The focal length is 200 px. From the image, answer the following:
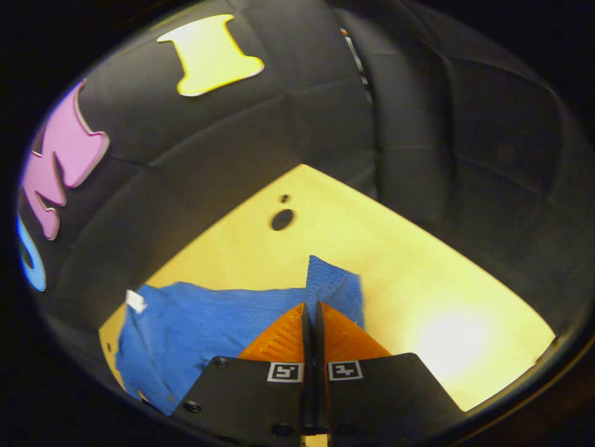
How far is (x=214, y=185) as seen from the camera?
1.336 ft

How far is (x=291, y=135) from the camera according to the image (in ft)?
1.419

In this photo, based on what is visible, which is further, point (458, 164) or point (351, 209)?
point (458, 164)

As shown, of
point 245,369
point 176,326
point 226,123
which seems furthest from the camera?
point 226,123

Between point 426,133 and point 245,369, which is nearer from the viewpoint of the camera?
point 245,369

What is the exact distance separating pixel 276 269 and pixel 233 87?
395 millimetres

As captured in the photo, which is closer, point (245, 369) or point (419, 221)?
point (245, 369)

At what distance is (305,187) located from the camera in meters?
0.428

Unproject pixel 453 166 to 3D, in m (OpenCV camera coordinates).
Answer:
(0.455, -0.197, 0.429)

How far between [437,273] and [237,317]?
28.8cm

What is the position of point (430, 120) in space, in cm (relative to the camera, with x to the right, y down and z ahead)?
(35.5, -32.2, 38.1)

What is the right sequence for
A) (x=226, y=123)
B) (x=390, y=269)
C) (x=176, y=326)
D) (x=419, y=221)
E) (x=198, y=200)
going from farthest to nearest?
(x=419, y=221), (x=198, y=200), (x=226, y=123), (x=176, y=326), (x=390, y=269)

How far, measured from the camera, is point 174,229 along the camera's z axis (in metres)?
0.408

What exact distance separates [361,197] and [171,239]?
0.442m

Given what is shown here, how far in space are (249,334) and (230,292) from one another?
0.091 metres

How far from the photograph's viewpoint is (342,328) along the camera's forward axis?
97mm

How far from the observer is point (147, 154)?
0.277 meters

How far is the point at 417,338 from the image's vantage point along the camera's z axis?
15.7 centimetres

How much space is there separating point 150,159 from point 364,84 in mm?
583

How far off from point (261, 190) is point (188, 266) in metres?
0.272

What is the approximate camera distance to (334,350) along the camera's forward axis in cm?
7.5

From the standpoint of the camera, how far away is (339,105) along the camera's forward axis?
43.5 centimetres

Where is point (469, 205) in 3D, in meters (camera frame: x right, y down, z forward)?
(0.546, -0.072, 0.455)
